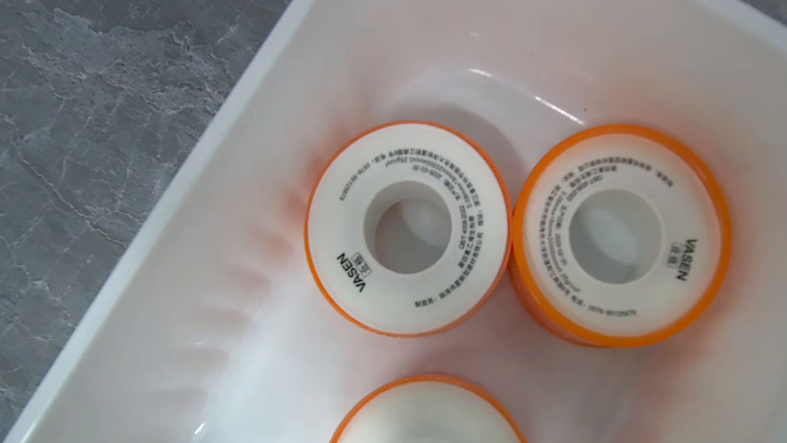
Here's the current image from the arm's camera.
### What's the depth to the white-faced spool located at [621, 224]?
16.3 centimetres

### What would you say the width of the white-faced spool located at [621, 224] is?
7.1 centimetres

